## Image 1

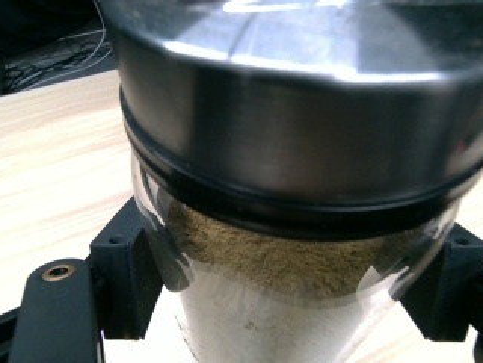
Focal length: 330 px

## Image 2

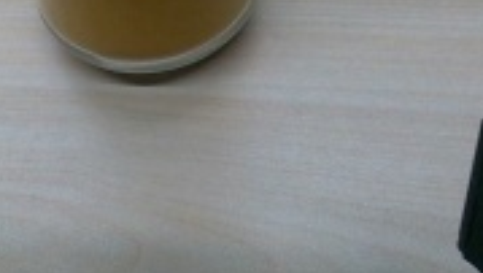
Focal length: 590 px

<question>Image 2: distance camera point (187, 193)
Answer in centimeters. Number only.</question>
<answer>13.9</answer>
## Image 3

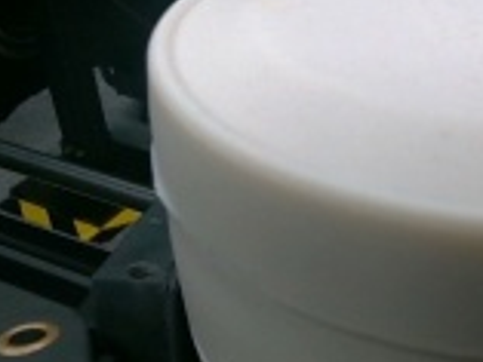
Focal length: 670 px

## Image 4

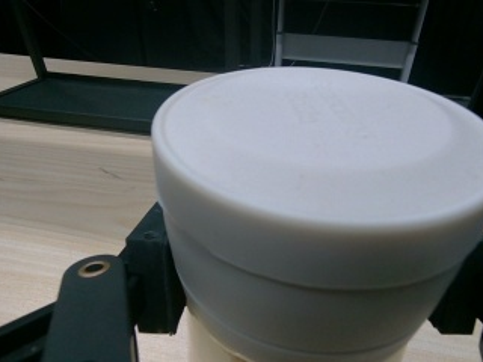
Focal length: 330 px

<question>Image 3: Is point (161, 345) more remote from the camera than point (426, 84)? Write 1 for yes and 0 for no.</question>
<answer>1</answer>
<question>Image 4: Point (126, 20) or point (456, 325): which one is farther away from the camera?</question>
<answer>point (126, 20)</answer>
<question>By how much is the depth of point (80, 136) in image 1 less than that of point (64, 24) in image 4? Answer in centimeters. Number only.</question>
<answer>120.5</answer>
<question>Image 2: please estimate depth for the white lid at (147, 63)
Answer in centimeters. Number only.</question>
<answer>14.8</answer>
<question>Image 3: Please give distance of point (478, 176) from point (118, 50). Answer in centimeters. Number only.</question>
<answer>178.6</answer>
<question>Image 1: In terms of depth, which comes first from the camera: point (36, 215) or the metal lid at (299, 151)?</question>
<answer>metal lid at (299, 151)</answer>
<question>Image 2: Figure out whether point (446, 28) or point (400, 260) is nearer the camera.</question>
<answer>point (400, 260)</answer>
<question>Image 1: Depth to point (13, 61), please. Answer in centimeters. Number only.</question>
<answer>189.5</answer>
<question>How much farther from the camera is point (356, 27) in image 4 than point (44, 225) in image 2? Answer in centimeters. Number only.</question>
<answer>166.5</answer>
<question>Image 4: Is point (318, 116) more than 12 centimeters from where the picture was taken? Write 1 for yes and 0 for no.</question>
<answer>0</answer>
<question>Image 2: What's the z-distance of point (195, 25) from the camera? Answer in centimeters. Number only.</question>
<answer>14.4</answer>
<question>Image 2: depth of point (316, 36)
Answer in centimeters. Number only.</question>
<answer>16.6</answer>
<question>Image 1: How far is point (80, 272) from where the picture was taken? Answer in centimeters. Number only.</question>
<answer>6.7</answer>
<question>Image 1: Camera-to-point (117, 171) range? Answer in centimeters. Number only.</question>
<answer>35.3</answer>
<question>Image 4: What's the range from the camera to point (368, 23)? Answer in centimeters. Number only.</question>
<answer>176.9</answer>
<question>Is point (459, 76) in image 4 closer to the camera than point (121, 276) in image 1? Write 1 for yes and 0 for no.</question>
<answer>0</answer>
